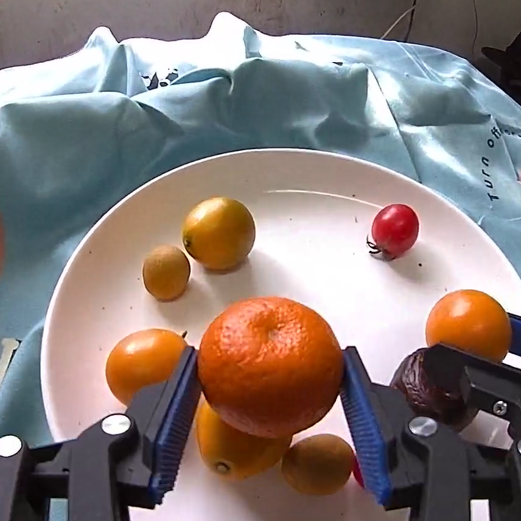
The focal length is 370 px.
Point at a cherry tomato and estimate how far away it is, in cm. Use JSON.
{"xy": [394, 231], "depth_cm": 21.4}
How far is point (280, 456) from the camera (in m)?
0.13
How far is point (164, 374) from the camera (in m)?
0.14
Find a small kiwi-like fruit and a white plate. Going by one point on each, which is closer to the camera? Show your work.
Small kiwi-like fruit: at (166, 272), depth ≈ 18.5 cm
White plate: at (451, 251), depth ≈ 22.3 cm
Depths: 18.5 < 22.3
Answer: small kiwi-like fruit
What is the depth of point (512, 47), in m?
0.84
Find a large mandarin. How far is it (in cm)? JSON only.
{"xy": [269, 366], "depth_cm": 9.8}
